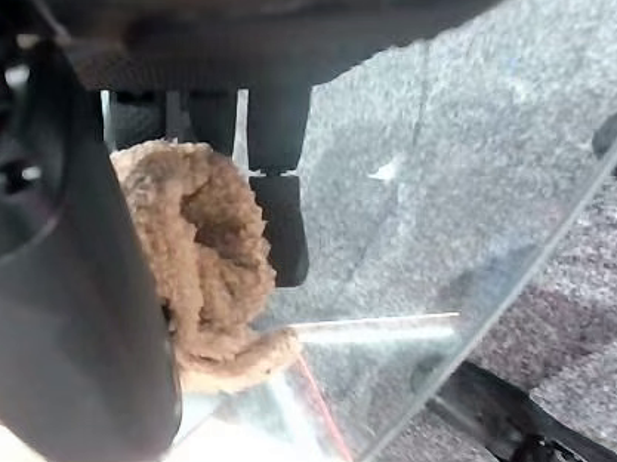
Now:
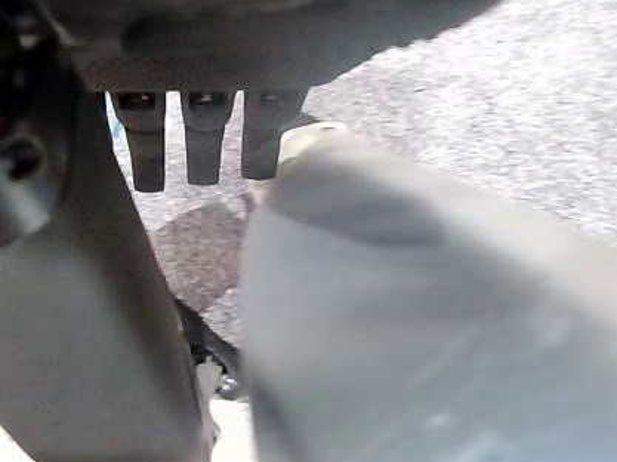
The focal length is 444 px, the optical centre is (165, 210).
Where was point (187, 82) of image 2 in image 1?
on the gripper
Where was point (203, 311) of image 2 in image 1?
[533, 387]
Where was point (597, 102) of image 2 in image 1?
out of view
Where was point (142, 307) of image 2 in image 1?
on the gripper
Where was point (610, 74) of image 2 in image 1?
out of view
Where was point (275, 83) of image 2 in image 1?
on the gripper
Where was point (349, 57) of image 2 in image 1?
on the gripper
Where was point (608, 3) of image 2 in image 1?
out of view
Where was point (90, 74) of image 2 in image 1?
on the gripper
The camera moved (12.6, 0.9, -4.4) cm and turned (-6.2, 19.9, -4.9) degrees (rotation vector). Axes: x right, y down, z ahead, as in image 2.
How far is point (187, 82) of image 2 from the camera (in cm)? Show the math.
In image 1: it moves with the camera, so can't triangulate
Depth by eye ≈ 8.1 cm
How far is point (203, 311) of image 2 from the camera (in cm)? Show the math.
In image 1: (533, 387)
Lens distortion: small
Corrected for the turn = (533, 387) rotated by (6.2, -19.9, 4.9) degrees = (307, 326)
Disparity in x = 307 - 203 = 104 px
Pixels from centre = 307 - 165 = 142 px
Depth = (focal length × move right - pixels from centre × move ahead) / disparity = (444 × 12.6 - 142 × (-4.4)) / 104 = (5594.4 - (-624.8)) / 104 = 6219.2 / 104 = 59.8 cm
